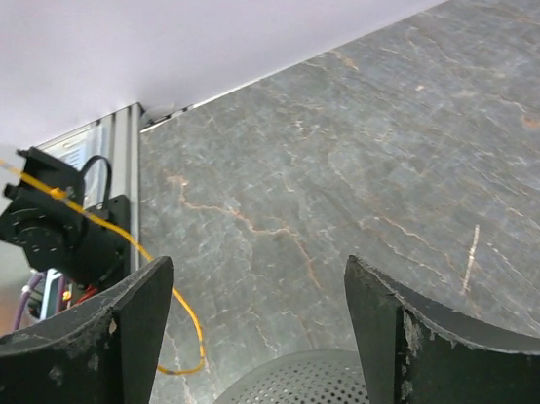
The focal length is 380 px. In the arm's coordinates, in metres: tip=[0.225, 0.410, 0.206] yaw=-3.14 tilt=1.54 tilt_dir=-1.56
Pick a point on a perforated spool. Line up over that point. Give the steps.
Perforated spool: pixel (301, 403)
Going straight down, the gripper lands at: (314, 363)
Error right in the image ≈ -0.011 m
Error up in the image ≈ -0.023 m
Image right, in the arm's axes = (cos(yaw), sin(yaw)) = (cos(-3.14), sin(-3.14)) = (-1.000, -0.002)
Image up, in the arm's axes = (-sin(yaw), cos(yaw)) = (0.002, -1.000)
Move = error right * image right + error up * image up = -0.011 * (-1.000, -0.002) + (-0.023) * (0.002, -1.000) = (0.011, 0.023) m
New position = tip + move = (0.225, 0.410) + (0.011, 0.023) = (0.236, 0.433) m
Distance to move = sqrt(0.011^2 + 0.023^2) = 0.025 m
Lined up before moving (within 0.02 m)? 0.025 >= 0.02, so no
